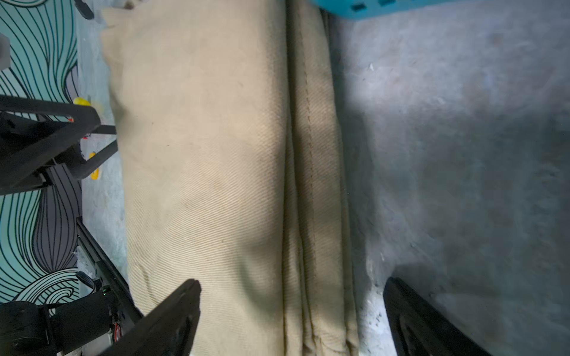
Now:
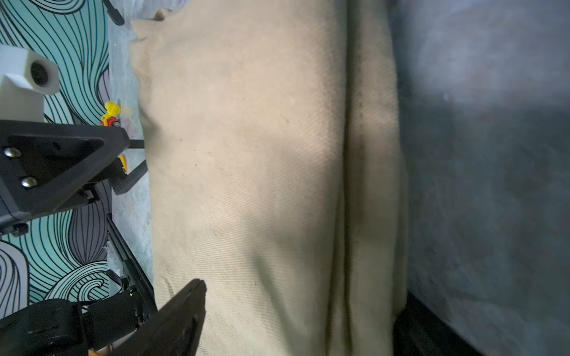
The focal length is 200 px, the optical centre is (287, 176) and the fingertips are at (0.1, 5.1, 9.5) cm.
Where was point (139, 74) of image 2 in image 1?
[110, 60]
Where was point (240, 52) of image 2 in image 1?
[202, 36]
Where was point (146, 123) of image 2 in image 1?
[118, 109]
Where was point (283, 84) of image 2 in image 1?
[239, 67]
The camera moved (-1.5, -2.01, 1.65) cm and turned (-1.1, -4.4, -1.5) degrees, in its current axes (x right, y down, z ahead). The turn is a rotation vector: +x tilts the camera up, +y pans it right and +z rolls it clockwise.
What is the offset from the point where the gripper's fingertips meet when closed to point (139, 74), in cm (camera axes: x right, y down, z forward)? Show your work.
Same point in image 1: (110, 60)
Lens distortion: small, but non-square pixels can throw off triangulation
Estimated depth ≈ 18.6 cm
Right of the camera ≈ -13.8 cm
Down from the camera ≈ -8.9 cm
From the fingertips = (right, down, depth) − fingertips = (-13.8, -8.9, 18.6) − (0.1, 5.1, 9.5) = (-13.9, -14.0, 9.1) cm
Would the fingertips close on that exact spot? no
